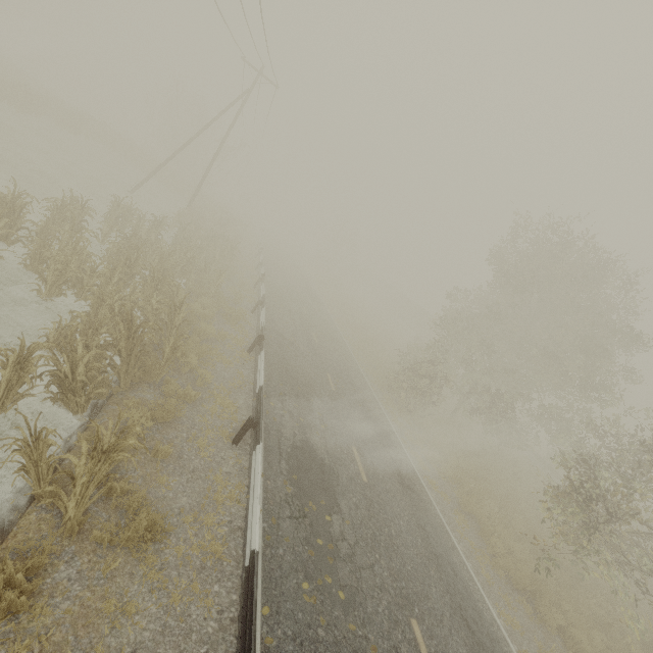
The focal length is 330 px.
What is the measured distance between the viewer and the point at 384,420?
15602mm

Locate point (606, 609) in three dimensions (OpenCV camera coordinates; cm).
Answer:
(1114, 1127, 1299)

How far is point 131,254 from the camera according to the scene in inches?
457

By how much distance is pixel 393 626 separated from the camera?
6.36m

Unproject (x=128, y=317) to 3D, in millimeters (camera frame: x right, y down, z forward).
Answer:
(-4428, -194, 7285)

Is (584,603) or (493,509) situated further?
(493,509)

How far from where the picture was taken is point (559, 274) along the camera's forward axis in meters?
18.6

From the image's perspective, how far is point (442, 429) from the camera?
20438mm

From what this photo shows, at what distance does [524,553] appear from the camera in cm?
1318

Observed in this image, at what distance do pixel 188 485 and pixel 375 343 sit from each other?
1022 inches

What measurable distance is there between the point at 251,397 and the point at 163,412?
3.46 metres

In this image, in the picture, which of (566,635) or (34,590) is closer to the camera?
(34,590)

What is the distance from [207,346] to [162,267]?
13.3 feet

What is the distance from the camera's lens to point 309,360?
16.0m

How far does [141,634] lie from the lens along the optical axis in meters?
4.29

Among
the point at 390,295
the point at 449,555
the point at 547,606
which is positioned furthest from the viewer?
the point at 390,295

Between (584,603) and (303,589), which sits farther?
(584,603)

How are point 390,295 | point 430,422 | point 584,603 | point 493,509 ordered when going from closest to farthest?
point 584,603, point 493,509, point 430,422, point 390,295

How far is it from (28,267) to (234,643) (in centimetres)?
1063

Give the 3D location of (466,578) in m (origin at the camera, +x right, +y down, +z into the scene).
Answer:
(3.98, 7.14, 9.27)
